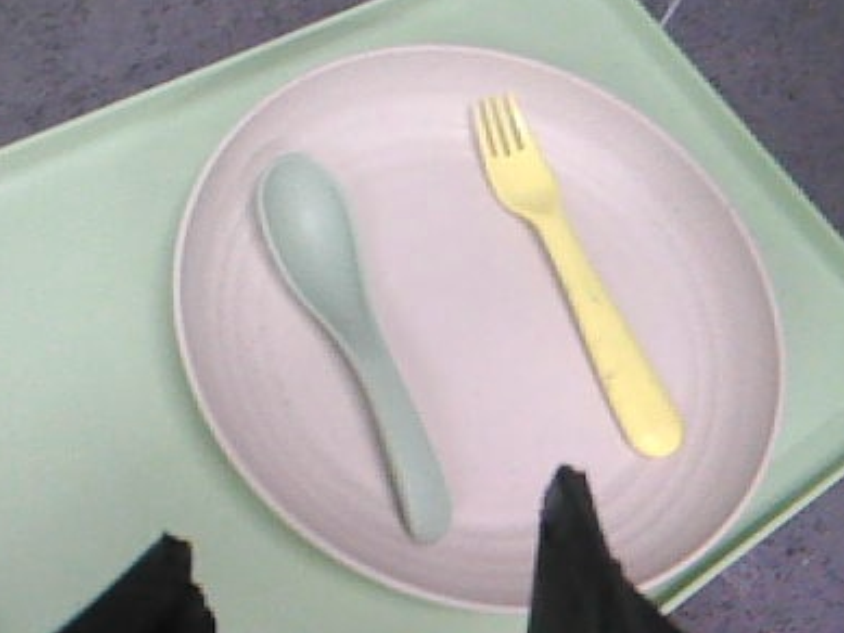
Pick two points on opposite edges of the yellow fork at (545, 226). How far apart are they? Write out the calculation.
Real span ≈ 16.1 cm
Edge pixels: (481, 103), (665, 455)
Apparent span = √((665 − 481)² + (455 − 103)²) = 397 px
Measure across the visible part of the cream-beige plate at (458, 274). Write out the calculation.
Real span ≈ 22.1 cm
Edge pixels: (189, 375), (765, 276)
Apparent span = √((765 − 189)² + (375 − 276)²) = 584 px
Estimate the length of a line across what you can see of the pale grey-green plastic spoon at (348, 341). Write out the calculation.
Real span ≈ 14.9 cm
Edge pixels: (282, 156), (420, 541)
Apparent span = √((420 − 282)² + (541 − 156)²) = 409 px
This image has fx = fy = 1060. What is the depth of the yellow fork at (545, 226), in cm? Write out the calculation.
Distance = focal length × real span / apparent span = 1060 × 16.1 / 397 = 43.0 cm
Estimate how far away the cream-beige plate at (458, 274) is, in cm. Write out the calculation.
Distance = focal length × real span / apparent span = 1060 × 22.1 / 584 = 40.1 cm
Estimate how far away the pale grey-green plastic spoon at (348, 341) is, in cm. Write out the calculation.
Distance = focal length × real span / apparent span = 1060 × 14.9 / 409 = 38.6 cm
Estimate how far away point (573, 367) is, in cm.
40.7
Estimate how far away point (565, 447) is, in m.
0.39
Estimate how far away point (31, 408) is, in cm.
35.3
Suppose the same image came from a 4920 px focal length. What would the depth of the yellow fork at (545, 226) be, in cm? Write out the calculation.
Distance = focal length × real span / apparent span = 4920 × 16.1 / 397 = 199.5 cm
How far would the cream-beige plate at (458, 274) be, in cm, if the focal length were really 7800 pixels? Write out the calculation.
Distance = focal length × real span / apparent span = 7800 × 22.1 / 584 = 295.2 cm
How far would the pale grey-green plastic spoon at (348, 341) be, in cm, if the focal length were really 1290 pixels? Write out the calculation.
Distance = focal length × real span / apparent span = 1290 × 14.9 / 409 = 47.0 cm
